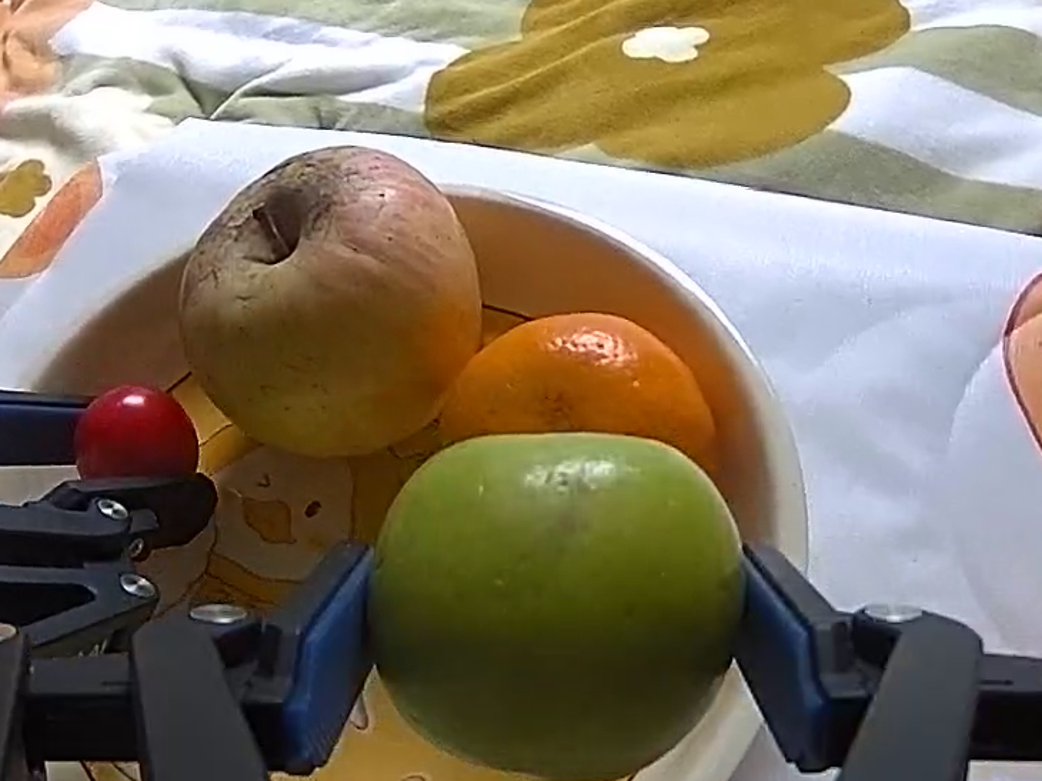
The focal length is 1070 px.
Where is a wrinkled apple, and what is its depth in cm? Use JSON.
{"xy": [329, 300], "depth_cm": 21.8}
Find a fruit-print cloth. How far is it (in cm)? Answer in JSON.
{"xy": [1035, 464], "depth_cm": 24.3}
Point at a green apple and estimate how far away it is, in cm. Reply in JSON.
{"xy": [557, 607], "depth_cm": 11.9}
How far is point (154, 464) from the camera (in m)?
0.235
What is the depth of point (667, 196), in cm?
32.3
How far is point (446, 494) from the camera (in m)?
0.129
